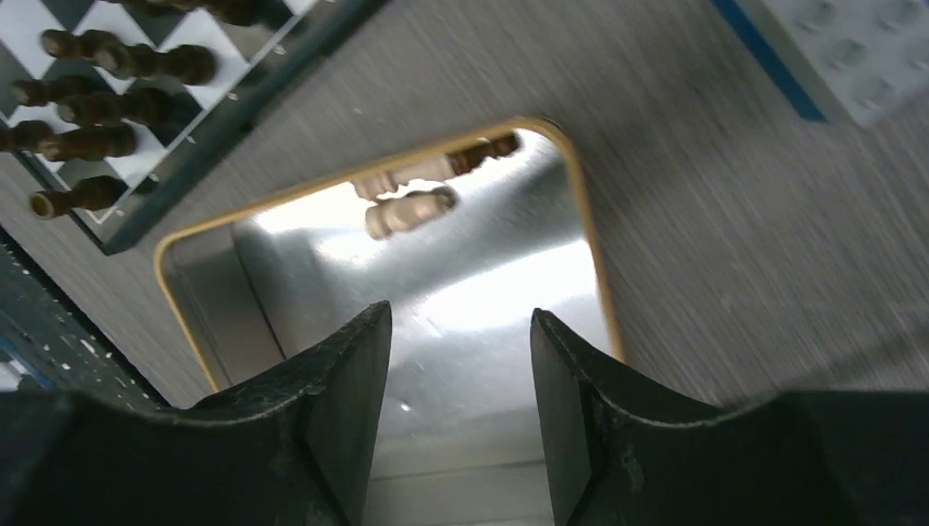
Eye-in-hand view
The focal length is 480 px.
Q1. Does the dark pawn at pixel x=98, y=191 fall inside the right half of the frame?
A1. no

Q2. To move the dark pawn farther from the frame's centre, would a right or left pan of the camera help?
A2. right

